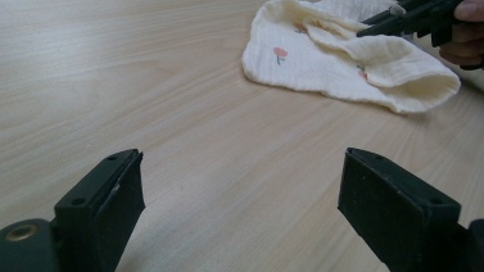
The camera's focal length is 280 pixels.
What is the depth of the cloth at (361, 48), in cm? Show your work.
Actual size ≈ 18.1 cm
Opposite edges: (252, 25), (446, 67)
Size in pixels = √((446 − 252)² + (67 − 25)²) = 198 px
Depth = focal length × actual size ÷ size in pixels = 280 × 18.1 ÷ 198 = 25.6 cm
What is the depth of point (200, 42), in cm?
24.3
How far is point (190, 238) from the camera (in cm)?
13.6
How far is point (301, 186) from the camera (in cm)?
17.2
